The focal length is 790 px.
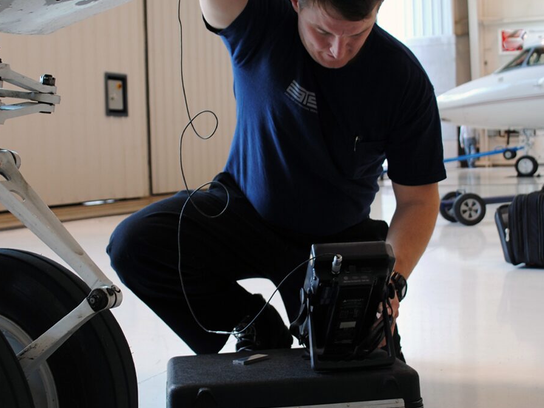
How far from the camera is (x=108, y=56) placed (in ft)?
31.3

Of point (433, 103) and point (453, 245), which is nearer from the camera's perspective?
point (433, 103)

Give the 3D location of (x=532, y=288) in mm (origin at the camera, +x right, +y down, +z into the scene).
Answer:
(1217, 395, 3883)

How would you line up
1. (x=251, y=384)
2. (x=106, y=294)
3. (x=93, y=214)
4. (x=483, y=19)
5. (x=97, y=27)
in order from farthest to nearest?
(x=483, y=19) > (x=97, y=27) > (x=93, y=214) > (x=251, y=384) > (x=106, y=294)

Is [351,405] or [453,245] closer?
[351,405]

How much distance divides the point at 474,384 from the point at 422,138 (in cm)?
75

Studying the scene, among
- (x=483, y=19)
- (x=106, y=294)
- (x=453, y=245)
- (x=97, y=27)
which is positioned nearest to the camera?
(x=106, y=294)

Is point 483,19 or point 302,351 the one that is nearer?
point 302,351

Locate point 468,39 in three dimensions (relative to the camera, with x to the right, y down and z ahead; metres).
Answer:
(4.47, -3.77, 18.59)

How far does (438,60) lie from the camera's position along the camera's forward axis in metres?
18.3

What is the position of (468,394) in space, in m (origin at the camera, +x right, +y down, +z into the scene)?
(0.52, 0.51, 2.19)

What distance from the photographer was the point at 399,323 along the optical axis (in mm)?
3074

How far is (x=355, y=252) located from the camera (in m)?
1.52

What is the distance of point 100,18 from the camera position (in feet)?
30.8

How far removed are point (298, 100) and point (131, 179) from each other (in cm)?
825

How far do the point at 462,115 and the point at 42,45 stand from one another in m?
6.24

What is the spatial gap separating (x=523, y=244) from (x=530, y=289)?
69 cm

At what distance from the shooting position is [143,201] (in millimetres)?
10060

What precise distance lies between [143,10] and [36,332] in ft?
31.1

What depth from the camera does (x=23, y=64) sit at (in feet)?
26.4

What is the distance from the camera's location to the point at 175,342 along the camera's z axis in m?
2.75

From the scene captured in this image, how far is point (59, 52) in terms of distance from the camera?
28.4 ft

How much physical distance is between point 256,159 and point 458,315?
1.52 meters
